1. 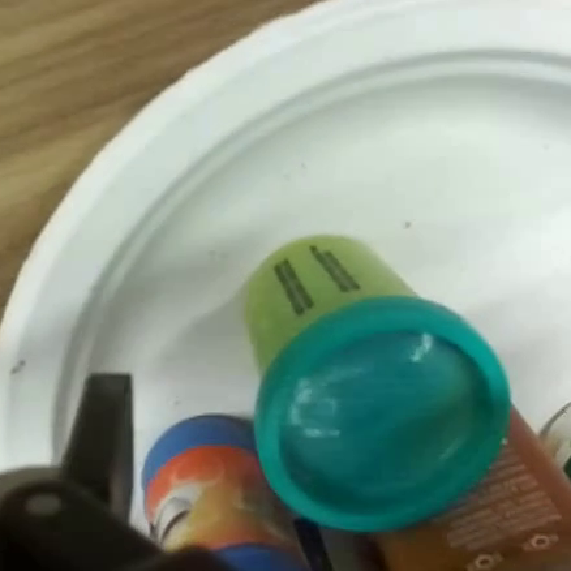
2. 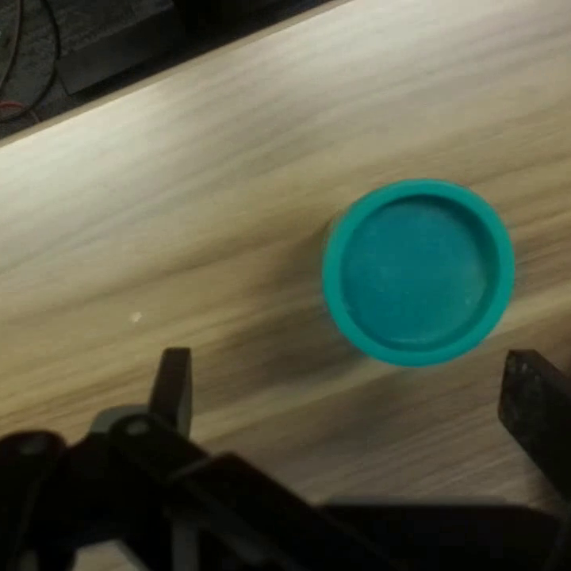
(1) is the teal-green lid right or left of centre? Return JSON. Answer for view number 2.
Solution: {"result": "right"}
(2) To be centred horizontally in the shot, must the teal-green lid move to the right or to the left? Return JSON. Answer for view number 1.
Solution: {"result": "left"}
